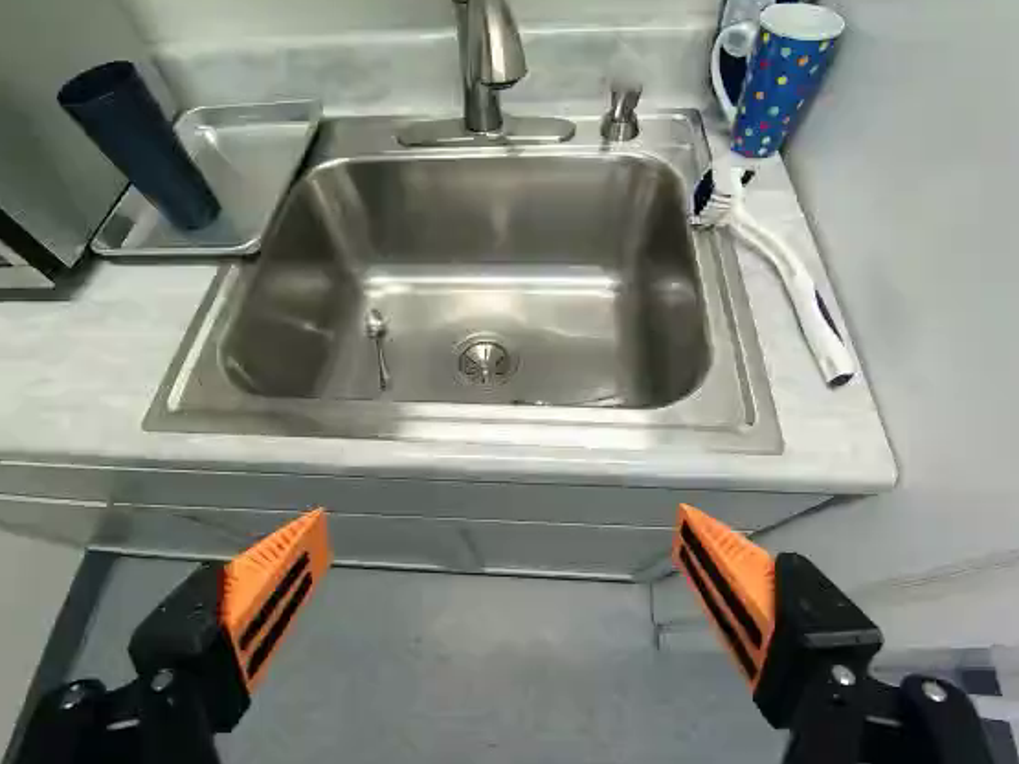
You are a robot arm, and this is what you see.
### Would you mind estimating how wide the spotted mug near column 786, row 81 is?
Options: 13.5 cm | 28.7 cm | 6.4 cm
13.5 cm

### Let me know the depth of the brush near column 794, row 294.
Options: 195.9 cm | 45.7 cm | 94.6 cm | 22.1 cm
45.7 cm

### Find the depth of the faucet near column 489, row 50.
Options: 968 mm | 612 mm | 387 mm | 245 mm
387 mm

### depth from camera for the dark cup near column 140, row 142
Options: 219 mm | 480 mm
480 mm

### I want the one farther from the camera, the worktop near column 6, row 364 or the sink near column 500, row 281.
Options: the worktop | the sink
the sink

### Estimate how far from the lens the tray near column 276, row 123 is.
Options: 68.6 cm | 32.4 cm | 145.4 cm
68.6 cm

